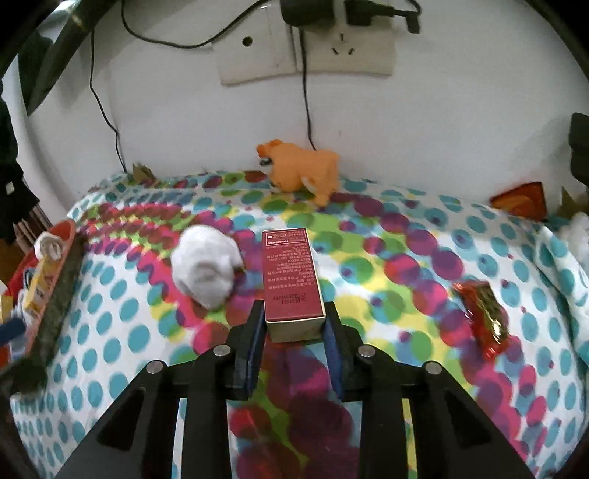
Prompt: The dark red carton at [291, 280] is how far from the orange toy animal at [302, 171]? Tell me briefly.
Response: Around 11.2 cm.

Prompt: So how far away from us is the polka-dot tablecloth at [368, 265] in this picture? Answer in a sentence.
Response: I'd say 15.6 cm.

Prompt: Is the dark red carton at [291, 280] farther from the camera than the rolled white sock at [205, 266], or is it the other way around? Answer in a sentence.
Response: That would be the rolled white sock.

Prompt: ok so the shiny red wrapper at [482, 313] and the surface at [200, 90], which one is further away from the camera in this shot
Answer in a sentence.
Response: I think the surface at [200, 90].

